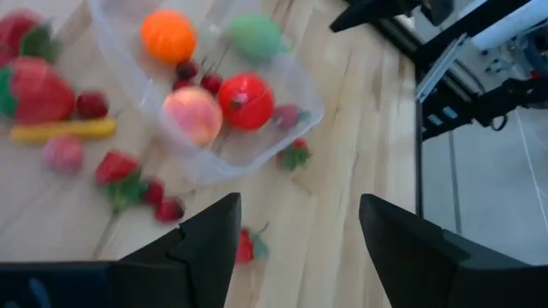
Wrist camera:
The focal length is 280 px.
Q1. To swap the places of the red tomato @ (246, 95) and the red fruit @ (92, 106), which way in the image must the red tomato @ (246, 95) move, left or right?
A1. Left.

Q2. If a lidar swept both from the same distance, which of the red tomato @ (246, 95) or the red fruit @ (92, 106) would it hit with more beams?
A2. The red tomato.

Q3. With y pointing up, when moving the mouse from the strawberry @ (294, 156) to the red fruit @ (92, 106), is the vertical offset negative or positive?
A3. Positive.

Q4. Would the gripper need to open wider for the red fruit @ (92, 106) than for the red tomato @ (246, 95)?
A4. No.

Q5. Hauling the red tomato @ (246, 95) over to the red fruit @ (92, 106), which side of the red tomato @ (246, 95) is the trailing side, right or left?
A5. Right.

